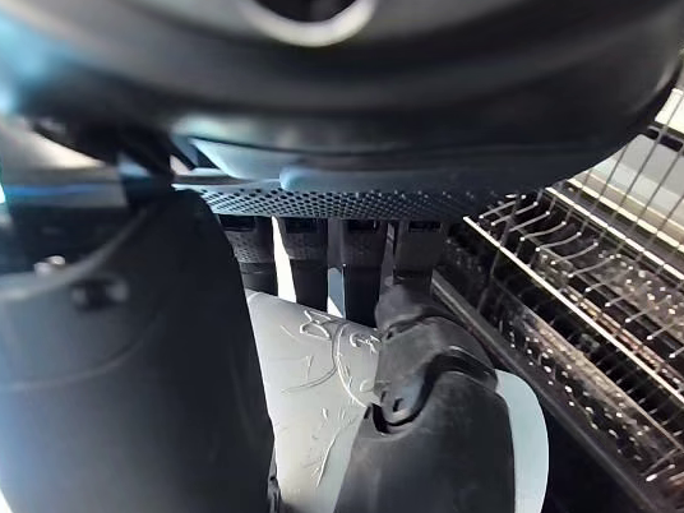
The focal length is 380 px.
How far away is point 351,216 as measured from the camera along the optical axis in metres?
0.09

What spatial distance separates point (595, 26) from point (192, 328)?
62 millimetres

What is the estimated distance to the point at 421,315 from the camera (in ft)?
0.33

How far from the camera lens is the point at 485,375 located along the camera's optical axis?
8.3 centimetres

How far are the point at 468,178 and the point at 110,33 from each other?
5.0 cm

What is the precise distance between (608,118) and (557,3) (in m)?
0.02

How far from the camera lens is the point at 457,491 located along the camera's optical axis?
0.07 meters

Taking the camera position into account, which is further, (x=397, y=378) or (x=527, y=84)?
(x=397, y=378)

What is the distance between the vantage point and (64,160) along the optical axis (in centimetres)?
5.0

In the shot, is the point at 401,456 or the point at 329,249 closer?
the point at 401,456

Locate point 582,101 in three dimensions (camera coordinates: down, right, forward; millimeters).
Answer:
(-20, 32, 51)

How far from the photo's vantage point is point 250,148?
55 mm

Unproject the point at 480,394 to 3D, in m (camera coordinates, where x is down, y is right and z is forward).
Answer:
(0.029, 0.029, 0.079)

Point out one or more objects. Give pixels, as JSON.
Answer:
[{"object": "cup", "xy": [319, 400]}]

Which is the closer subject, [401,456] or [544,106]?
[544,106]

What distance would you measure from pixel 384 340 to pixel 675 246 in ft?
1.26

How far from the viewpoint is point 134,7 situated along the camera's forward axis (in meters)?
0.04

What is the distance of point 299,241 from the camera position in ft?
0.45
